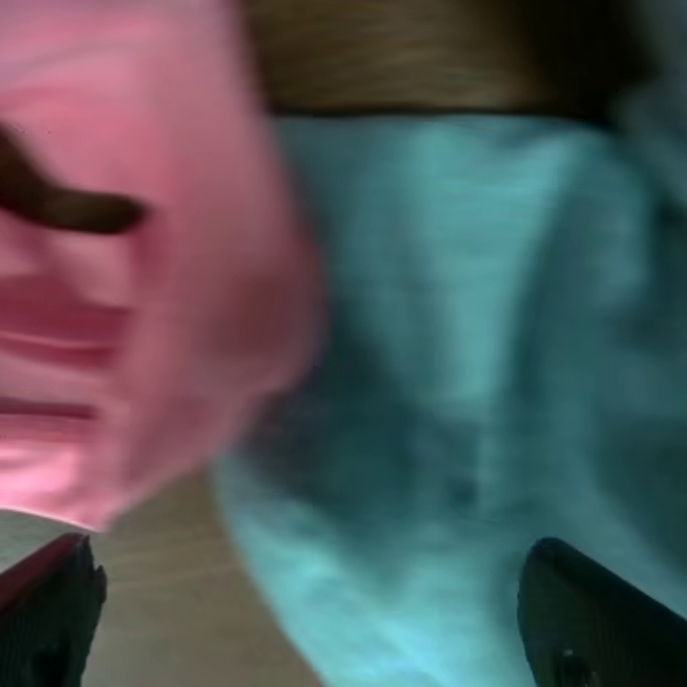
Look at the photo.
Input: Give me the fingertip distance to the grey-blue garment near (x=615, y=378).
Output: It measures 5.7 cm.
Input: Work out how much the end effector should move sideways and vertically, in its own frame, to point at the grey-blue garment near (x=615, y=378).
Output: Go 4.9 cm to the right and 2.5 cm up.
